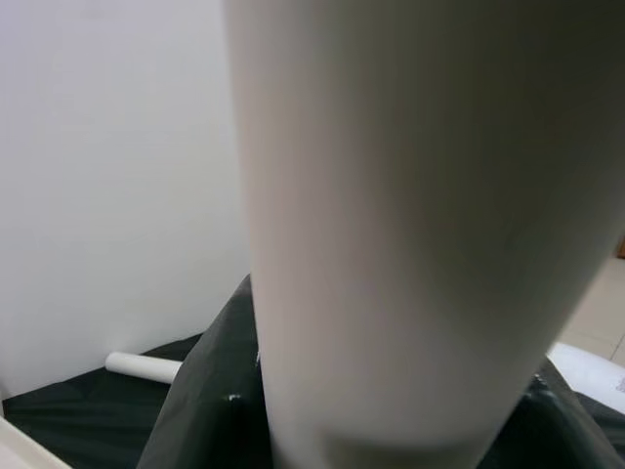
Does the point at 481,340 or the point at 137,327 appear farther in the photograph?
the point at 137,327

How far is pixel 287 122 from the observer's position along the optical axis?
4.9cm

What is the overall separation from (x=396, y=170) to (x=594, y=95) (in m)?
0.022

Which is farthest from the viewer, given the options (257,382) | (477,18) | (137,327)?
(137,327)

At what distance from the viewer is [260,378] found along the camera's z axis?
0.063m

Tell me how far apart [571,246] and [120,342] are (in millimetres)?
590

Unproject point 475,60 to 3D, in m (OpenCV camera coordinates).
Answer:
(0.016, -0.018, 0.040)

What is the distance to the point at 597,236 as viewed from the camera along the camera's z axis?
0.052 metres

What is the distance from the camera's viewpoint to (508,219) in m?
0.047

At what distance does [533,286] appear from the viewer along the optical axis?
53mm

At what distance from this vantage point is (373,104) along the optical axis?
0.143ft

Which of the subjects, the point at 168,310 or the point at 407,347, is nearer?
the point at 407,347

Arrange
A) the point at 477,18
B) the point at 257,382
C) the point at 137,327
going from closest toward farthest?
1. the point at 477,18
2. the point at 257,382
3. the point at 137,327

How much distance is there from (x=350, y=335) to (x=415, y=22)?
4.0cm

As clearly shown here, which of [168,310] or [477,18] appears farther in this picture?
[168,310]

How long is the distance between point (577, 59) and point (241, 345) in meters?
0.060

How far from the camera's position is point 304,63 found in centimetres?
4.5

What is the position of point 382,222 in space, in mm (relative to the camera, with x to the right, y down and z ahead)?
(8, -1, 49)

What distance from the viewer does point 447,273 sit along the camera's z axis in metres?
0.051

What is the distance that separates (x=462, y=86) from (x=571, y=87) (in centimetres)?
1.1

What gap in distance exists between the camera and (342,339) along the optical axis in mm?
58

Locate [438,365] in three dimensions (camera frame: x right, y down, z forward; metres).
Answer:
(0.017, 0.019, 0.057)
